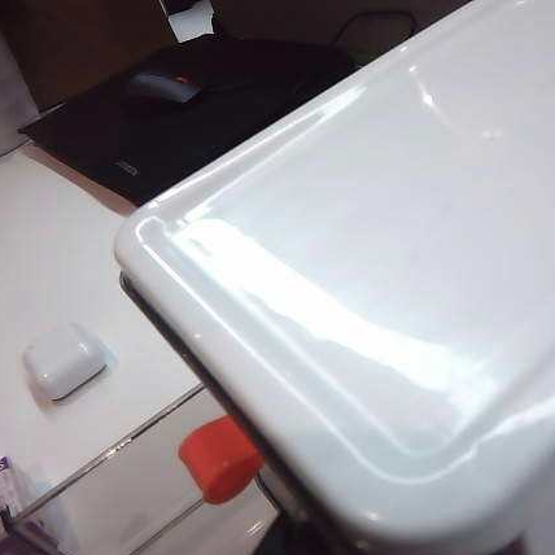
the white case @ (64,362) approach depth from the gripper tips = 0.232 m
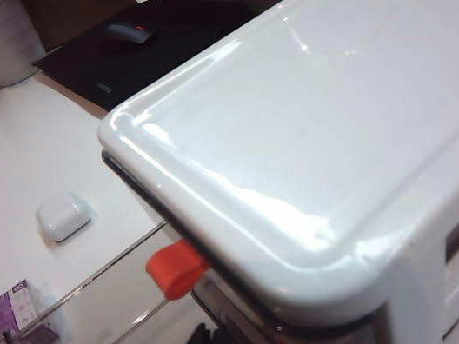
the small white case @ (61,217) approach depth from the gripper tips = 0.235 m
